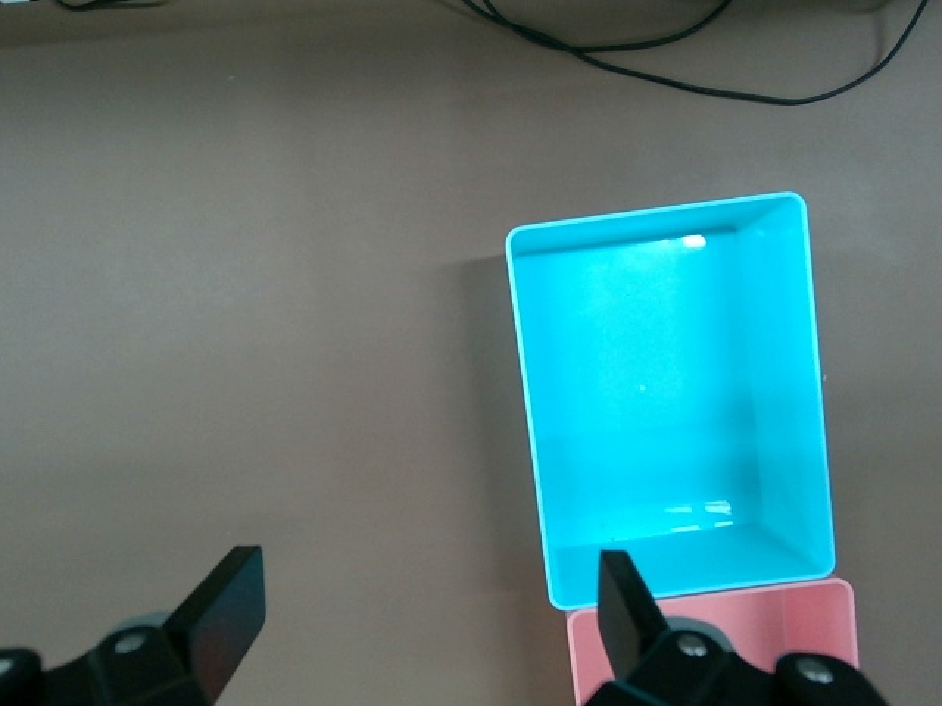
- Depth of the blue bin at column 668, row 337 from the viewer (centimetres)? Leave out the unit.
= 55.6
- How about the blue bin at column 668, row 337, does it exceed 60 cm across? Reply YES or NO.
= NO
